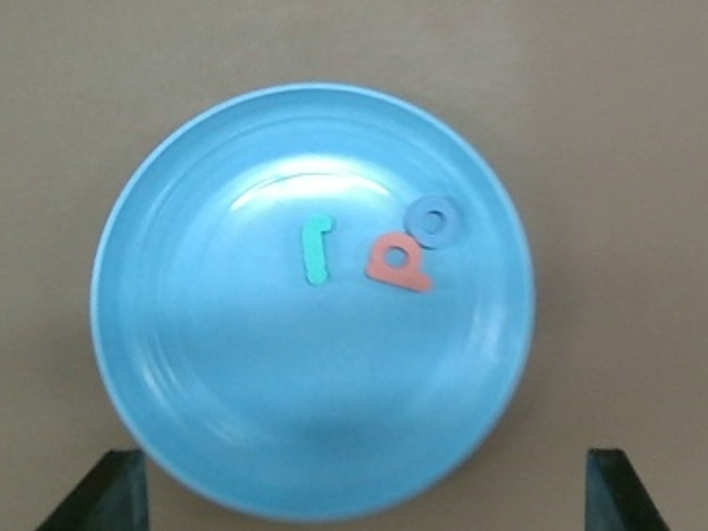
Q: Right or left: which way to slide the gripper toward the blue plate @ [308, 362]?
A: Left
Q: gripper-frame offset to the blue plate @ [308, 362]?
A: Left: 0.041 m, down: 0.040 m, forward: 0.188 m
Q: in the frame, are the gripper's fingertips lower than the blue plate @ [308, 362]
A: Yes
